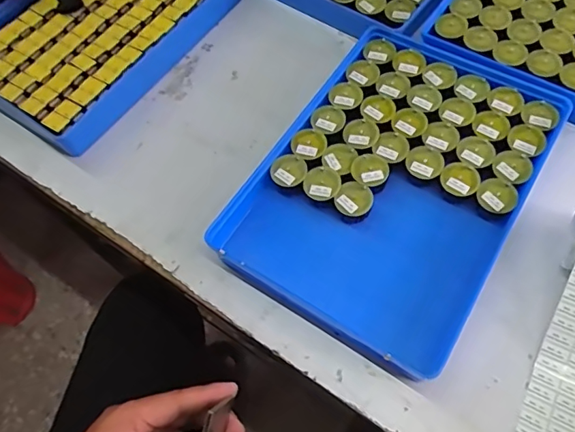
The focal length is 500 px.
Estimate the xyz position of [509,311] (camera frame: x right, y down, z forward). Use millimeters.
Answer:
(196, 84, 438)

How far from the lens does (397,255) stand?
46.3cm

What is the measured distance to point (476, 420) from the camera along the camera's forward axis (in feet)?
1.30

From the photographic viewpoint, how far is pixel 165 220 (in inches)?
19.74

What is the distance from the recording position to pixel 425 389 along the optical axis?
1.354 feet

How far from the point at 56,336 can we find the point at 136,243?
0.99m

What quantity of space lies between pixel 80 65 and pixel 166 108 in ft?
0.36

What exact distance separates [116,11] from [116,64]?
0.314 ft

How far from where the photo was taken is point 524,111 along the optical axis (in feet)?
1.62

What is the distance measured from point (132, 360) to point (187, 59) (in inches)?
15.90

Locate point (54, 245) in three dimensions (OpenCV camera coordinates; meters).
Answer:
(-0.754, 0.094, 1.635)

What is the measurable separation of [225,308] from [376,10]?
1.268ft

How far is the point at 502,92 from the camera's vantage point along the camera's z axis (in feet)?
1.65

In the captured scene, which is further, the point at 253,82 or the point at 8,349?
the point at 8,349

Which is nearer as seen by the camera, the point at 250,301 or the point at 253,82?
the point at 250,301

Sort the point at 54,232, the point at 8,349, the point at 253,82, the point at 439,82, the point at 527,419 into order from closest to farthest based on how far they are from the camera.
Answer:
the point at 527,419 → the point at 439,82 → the point at 253,82 → the point at 8,349 → the point at 54,232

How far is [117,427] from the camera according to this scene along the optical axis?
0.36 metres

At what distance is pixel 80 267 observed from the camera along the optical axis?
1379mm

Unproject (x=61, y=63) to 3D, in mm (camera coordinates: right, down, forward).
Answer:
(-263, -177, 580)

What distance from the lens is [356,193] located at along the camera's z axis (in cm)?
46.6

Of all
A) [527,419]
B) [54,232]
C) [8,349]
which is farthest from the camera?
[54,232]

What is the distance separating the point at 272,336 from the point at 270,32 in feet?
1.24

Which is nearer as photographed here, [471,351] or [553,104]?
[471,351]
